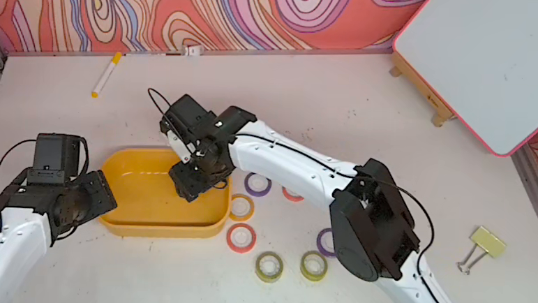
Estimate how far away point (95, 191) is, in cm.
78.8
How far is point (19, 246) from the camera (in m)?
0.540
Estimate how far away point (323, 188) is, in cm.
61.8
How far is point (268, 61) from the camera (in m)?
1.252
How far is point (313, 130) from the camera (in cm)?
109.6
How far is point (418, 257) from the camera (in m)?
0.640
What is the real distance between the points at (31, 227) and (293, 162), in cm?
32.3
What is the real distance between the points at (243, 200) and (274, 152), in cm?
32.4
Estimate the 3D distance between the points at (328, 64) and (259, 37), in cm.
17.8
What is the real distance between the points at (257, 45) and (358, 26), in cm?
24.2
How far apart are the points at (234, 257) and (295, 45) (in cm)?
56.7
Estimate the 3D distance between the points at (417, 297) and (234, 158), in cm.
28.8
